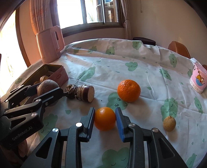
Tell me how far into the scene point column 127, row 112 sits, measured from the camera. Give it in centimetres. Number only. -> 13.5
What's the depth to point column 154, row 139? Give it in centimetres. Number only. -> 4.7
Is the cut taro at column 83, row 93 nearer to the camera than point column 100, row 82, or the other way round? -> cut taro at column 83, row 93
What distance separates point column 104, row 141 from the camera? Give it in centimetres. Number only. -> 10.0
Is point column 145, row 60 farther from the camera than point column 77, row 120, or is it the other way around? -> point column 145, row 60
